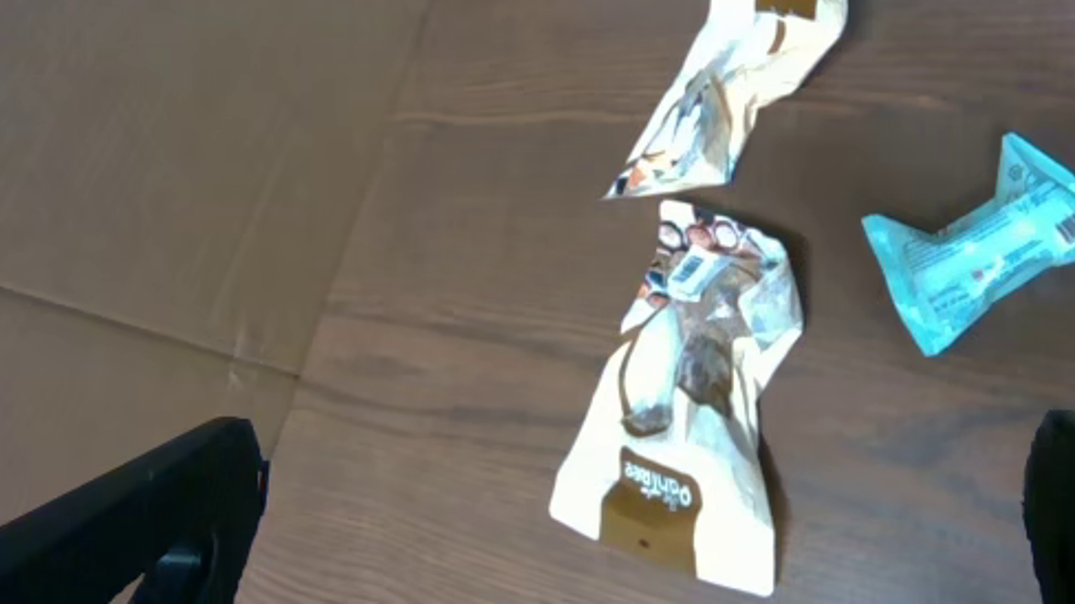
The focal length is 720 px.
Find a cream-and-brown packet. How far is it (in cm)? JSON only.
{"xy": [661, 486], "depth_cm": 42.1}
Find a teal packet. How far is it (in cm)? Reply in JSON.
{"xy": [1038, 230], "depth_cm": 37.7}
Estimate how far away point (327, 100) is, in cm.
64.4
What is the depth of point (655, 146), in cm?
51.3
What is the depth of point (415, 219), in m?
0.641
